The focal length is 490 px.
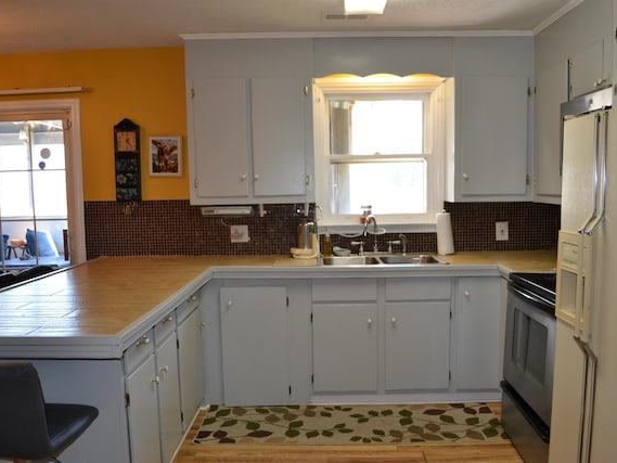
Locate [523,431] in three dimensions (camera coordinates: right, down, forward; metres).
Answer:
(1.07, 0.99, 2.40)

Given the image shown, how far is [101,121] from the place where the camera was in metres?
3.48

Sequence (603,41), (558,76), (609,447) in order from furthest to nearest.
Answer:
(558,76), (603,41), (609,447)

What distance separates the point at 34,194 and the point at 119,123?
83 cm

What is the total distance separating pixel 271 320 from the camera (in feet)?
9.80

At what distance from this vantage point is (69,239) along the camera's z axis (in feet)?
11.7

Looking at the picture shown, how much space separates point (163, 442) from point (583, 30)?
2.92 m

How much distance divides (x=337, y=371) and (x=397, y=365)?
37cm

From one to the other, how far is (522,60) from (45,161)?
336 cm

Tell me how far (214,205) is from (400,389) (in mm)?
1711

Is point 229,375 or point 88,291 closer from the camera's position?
point 88,291

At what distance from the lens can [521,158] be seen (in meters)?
3.13

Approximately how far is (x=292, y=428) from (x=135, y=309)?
4.12 feet

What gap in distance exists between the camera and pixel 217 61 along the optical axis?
309 cm

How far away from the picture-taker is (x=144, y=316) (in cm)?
194

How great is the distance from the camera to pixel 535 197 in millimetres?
3133

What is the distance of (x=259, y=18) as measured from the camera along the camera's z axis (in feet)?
9.19

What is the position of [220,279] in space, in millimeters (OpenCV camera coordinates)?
(-539, 293, 2989)

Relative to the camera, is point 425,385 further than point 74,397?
Yes

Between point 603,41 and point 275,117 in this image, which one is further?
point 275,117

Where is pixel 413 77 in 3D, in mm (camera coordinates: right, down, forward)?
(732, -1071, 3367)

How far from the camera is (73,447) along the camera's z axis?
6.04 feet

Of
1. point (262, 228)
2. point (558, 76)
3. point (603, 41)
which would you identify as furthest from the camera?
point (262, 228)
